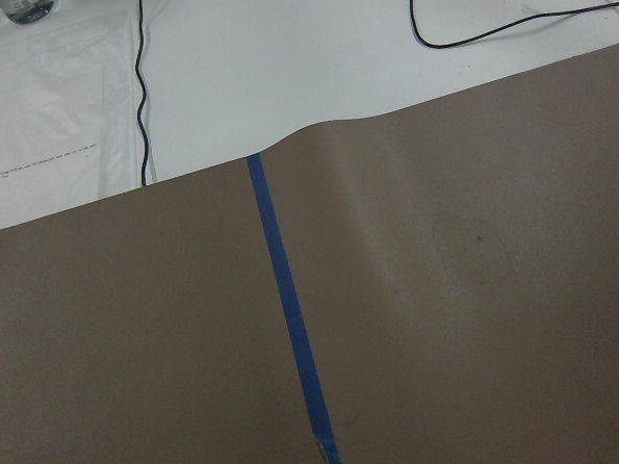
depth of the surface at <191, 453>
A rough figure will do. roughly 26 cm
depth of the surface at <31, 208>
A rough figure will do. roughly 50 cm
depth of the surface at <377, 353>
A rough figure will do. roughly 27 cm
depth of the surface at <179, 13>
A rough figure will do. roughly 63 cm
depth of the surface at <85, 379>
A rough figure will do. roughly 29 cm
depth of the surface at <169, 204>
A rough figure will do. roughly 34 cm
